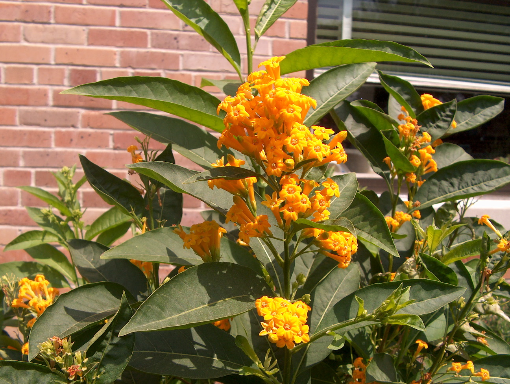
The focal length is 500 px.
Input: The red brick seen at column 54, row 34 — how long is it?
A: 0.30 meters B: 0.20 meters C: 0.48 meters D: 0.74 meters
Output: B
